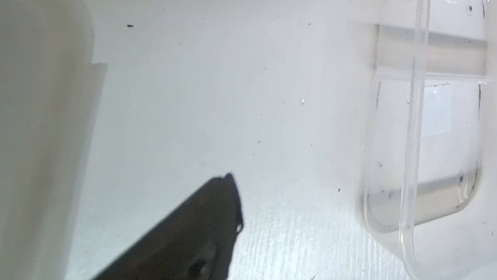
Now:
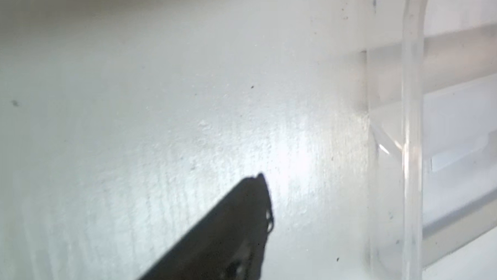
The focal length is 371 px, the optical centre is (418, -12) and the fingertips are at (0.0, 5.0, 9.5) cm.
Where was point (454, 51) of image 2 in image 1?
[434, 49]
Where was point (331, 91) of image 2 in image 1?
[354, 47]
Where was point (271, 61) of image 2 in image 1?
[323, 11]
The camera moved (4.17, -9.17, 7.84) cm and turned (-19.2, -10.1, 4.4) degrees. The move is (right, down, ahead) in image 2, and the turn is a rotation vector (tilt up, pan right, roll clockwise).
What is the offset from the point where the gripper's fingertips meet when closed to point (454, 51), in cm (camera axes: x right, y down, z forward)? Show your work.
Same point in image 1: (434, 49)
Lens distortion: small
Corrected for the turn = (434, 49) rotated by (19.2, 10.1, -4.4) degrees = (501, -81)
Parallax in y = -81 - 51 = -132 px
Pixels from centre = -81 - (-12) = -69 px
Depth = (focal length × move down - pixels from centre × move ahead) / parallax = (371 × (-9.17) - (-69) × 7.84) / (-132) = (-3402.07 - (-540.96)) / (-132) = -2861.11 / (-132) = 21.7 cm
Right of the camera ≈ 2.1 cm
Down from the camera ≈ 3.5 cm
Offset = (right, down, depth) - fingertips = (2.1, 3.5, 21.7) - (0.0, 5.0, 9.5) = (2.1, -1.5, 12.2) cm
Between the fingers? no
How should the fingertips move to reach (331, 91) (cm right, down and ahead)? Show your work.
Same point in image 1: (354, 47)
Lens distortion: small
Corrected for the turn = (354, 47) rotated by (19.2, 10.1, -4.4) degrees = (420, -76)
Parallax in y = -76 - 91 = -167 px
Pixels from centre = -76 - (-12) = -64 px
Depth = (focal length × move down - pixels from centre × move ahead) / parallax = (371 × (-9.17) - (-64) × 7.84) / (-167) = (-3402.07 - (-501.76)) / (-167) = -2900.31 / (-167) = 17.4 cm
Right of the camera ≈ -4.1 cm
Down from the camera ≈ 4.5 cm
Offset = (right, down, depth) - fingertips = (-4.1, 4.5, 17.4) - (0.0, 5.0, 9.5) = (-4.1, -0.5, 7.9) cm
Between the fingers? no
